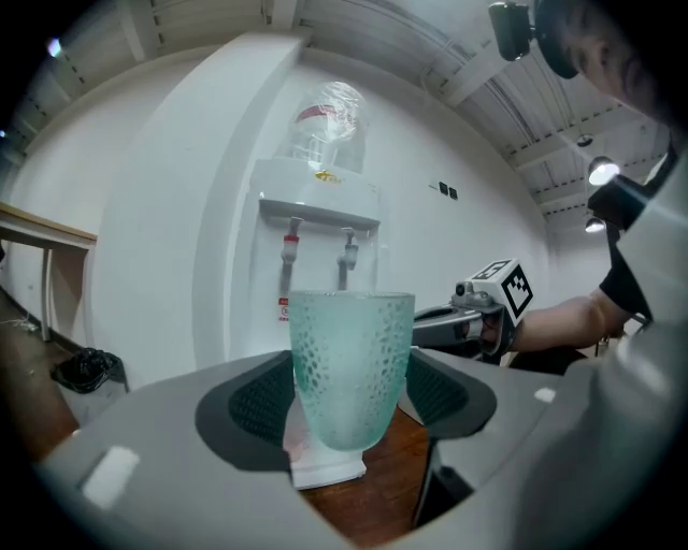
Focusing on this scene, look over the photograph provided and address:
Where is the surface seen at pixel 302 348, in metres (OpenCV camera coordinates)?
(-0.021, 0.035, 0.071)

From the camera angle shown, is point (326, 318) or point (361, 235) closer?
point (326, 318)

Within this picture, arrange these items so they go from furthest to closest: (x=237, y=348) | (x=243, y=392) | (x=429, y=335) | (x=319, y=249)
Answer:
(x=319, y=249), (x=237, y=348), (x=429, y=335), (x=243, y=392)

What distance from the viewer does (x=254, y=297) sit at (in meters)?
0.273

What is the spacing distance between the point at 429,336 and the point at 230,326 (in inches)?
12.18

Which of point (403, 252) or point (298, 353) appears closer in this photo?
point (298, 353)

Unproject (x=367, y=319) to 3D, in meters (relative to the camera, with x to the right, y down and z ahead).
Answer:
(0.008, 0.019, 0.066)

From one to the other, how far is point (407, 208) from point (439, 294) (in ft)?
2.020

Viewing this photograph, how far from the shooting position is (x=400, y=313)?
0.234ft

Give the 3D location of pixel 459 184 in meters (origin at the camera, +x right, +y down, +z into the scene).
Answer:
(1.029, -0.820, 1.198)

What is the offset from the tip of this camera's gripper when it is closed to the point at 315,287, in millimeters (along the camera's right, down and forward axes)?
(-72, -25, 211)

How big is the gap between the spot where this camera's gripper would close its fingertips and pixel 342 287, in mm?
232

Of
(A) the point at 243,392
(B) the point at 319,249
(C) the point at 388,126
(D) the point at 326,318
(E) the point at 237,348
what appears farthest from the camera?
(C) the point at 388,126

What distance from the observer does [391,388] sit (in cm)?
7.1

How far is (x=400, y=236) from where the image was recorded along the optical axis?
941 mm

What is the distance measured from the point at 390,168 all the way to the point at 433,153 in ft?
1.972

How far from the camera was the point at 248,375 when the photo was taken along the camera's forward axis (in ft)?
0.163

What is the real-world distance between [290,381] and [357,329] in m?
0.050

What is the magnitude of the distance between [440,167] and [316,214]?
1425 mm

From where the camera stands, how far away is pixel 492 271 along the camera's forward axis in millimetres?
187

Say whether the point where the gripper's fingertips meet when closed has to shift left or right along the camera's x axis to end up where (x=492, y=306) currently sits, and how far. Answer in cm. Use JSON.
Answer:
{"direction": "right", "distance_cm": 17.4}

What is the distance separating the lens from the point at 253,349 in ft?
0.861

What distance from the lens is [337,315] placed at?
0.066 meters

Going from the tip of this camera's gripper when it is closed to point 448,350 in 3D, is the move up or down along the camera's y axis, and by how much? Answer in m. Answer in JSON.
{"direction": "down", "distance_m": 0.059}

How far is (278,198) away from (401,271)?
0.804 metres

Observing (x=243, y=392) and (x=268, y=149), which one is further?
(x=268, y=149)

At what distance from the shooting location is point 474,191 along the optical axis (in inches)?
50.40
